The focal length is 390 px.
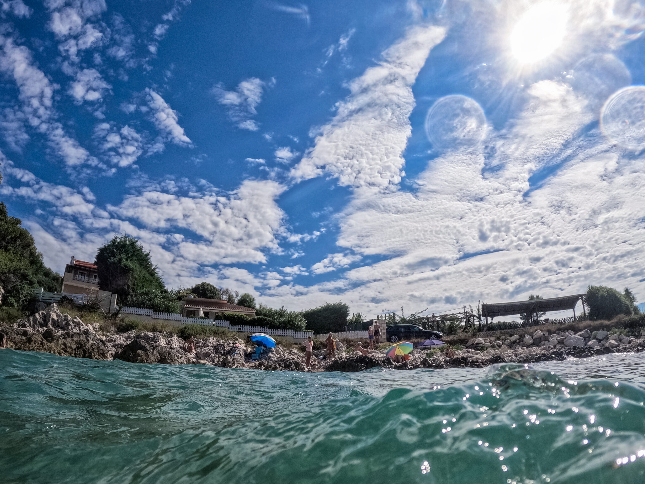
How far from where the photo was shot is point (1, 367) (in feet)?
27.7

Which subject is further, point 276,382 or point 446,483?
point 276,382

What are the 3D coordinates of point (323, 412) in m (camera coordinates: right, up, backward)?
(0.01, -1.81, -4.01)

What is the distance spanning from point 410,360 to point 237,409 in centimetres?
1121

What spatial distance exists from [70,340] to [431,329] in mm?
23632

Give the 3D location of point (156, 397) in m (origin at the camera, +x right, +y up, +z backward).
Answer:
(-2.85, -2.69, -6.61)

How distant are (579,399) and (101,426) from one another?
4.74 metres

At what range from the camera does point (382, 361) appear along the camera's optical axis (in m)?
15.1

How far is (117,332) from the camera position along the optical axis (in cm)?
2065

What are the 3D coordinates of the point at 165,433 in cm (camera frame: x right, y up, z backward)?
(-162, -199, -396)

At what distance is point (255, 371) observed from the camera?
42.7 feet

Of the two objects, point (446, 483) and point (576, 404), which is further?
point (576, 404)

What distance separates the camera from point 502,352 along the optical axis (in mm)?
16656

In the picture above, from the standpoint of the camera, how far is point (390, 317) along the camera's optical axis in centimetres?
3111

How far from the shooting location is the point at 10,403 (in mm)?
5338

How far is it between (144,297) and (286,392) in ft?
73.7

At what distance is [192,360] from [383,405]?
1315 cm

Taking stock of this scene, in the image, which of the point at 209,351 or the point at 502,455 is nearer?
the point at 502,455

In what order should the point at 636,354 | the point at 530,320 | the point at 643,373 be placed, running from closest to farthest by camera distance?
1. the point at 643,373
2. the point at 636,354
3. the point at 530,320

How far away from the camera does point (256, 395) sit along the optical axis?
23.3 ft

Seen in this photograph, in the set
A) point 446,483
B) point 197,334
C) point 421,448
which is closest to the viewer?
point 446,483

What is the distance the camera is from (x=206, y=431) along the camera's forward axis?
3.95m

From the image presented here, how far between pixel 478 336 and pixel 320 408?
71.5 feet
